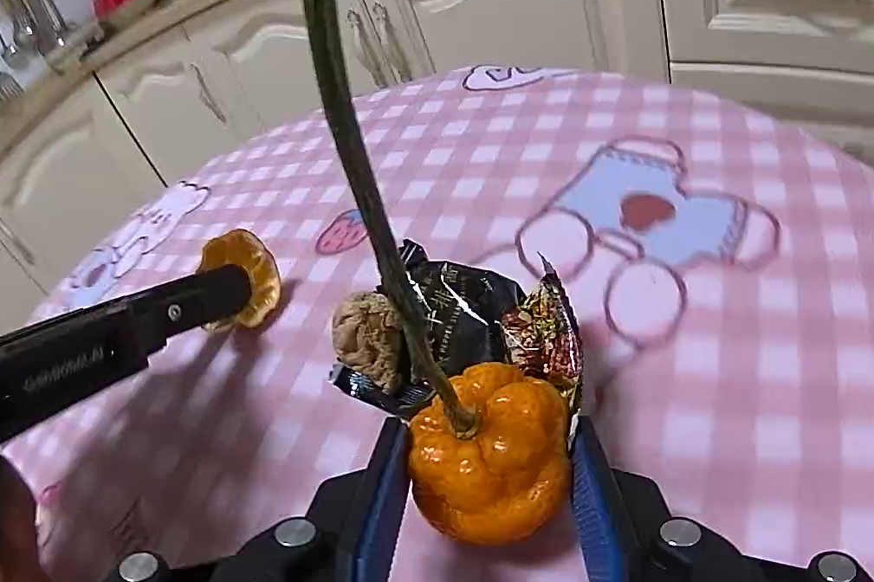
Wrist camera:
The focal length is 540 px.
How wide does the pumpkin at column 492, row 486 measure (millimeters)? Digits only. 34
